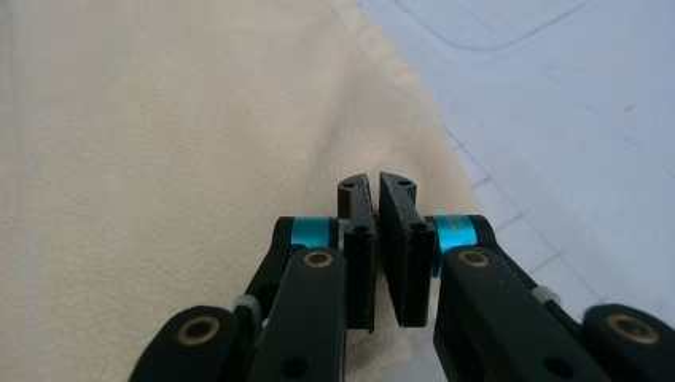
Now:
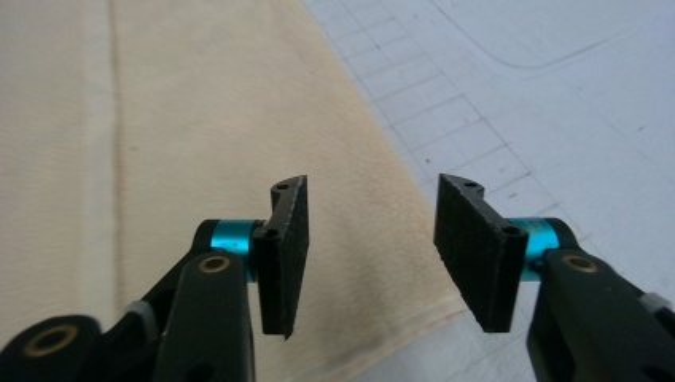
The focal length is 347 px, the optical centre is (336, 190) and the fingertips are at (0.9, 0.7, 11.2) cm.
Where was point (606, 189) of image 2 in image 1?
[585, 190]
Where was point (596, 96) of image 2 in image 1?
[571, 74]
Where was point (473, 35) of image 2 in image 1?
[424, 19]
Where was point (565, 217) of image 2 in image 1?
[531, 229]
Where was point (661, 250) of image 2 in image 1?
[656, 264]
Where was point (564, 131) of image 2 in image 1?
[532, 122]
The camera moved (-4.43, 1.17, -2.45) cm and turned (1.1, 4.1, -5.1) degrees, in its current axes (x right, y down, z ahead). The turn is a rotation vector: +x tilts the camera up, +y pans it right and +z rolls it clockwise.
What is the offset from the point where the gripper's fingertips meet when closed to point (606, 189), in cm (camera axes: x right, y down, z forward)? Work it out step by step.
Match in image 1: (585, 190)
Lens distortion: small
Without the rotation = (585, 190) rotated by (-1.1, -4.1, 5.1) degrees = (548, 217)
Disparity in x = 548 - 606 = -58 px
Pixels from centre = 548 - 336 = 212 px
Depth = (focal length * move right - pixels from centre * move ahead) / disparity = (347 * (-4.43) - 212 * (-2.45)) / (-58) = (-1537.21 - (-519.4)) / (-58) = -1017.81 / (-58) = 17.5 cm
Right of the camera = (x - centre x) * depth / focal length = (606 - 336) * 17.5 / 347 = 13.6 cm
Down from the camera = (y - centre y) * depth / focal length = (189 - 190) * 17.5 / 347 = -0.1 cm
From the fingertips = (right, down, depth) - fingertips = (13.6, -0.1, 17.5) - (0.9, 0.7, 11.2) = (12.7, -0.8, 6.3) cm
Would the fingertips close on that exact spot? no
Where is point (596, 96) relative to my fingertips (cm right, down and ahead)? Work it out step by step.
Match in image 1: (571, 74)
Lens distortion: small
Without the rotation = (571, 74) rotated by (-1.1, -4.1, 5.1) degrees = (544, 105)
Disparity in x = 544 - 596 = -52 px
Pixels from centre = 544 - 336 = 208 px
Depth = (focal length * move right - pixels from centre * move ahead) / disparity = (347 * (-4.43) - 208 * (-2.45)) / (-52) = (-1537.21 - (-509.6)) / (-52) = -1027.61 / (-52) = 19.8 cm
Right of the camera: about 15.0 cm
Down from the camera: about -5.4 cm
From the fingertips = (right, down, depth) - fingertips = (15.0, -5.4, 19.8) - (0.9, 0.7, 11.2) = (14.1, -6.1, 8.6) cm
Would the fingertips close on that exact spot? no
